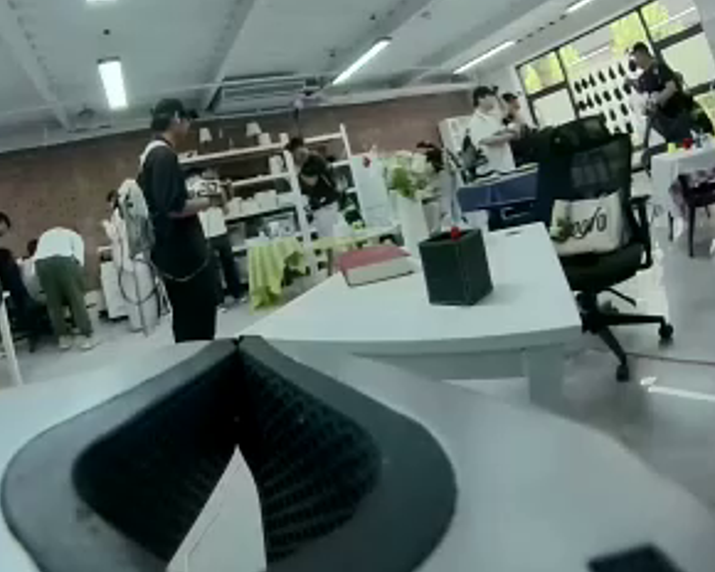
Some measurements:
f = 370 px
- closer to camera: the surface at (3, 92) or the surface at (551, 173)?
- the surface at (551, 173)
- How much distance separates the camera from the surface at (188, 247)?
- 1.71 meters
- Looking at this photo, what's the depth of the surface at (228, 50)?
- 3.09 meters
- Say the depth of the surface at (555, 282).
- 0.70 meters
